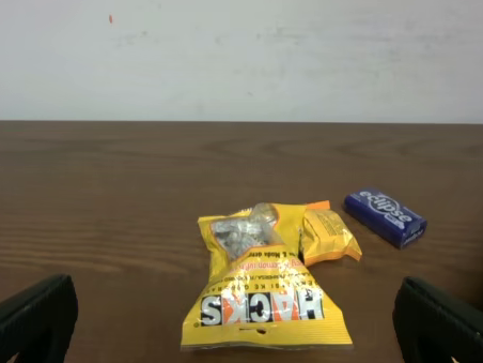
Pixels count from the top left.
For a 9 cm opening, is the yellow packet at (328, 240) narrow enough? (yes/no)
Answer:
Yes.
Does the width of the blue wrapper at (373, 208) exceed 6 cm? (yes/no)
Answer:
No.
